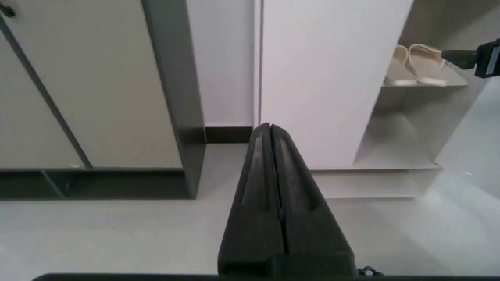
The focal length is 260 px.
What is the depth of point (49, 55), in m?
0.434
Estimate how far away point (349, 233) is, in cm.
63.9
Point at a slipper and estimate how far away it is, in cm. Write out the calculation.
Location: (426, 62)
Opposite edges: (407, 61), (441, 67)
Size in pixels = √((441 - 407)² + (67 - 61)²) = 35 px
Physical size ≈ 7.7 cm
Depth = focal length × physical size / size in pixels = 260 × 7.7 / 35 = 57.2 cm
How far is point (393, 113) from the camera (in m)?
0.775
